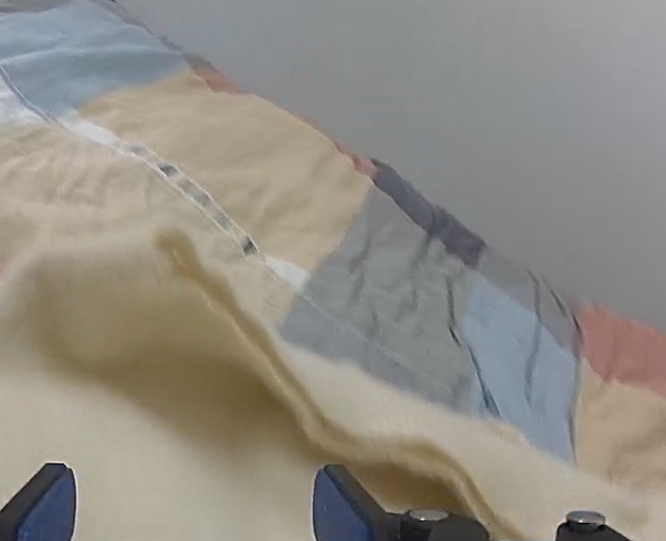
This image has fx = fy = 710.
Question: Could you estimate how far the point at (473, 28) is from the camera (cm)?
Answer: 156cm

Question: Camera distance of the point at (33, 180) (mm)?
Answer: 426mm

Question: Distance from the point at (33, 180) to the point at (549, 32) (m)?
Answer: 1.39m

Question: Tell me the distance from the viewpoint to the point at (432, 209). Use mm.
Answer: 790mm

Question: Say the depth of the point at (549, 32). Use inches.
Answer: 60in

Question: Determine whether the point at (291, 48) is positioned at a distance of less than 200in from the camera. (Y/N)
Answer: Y

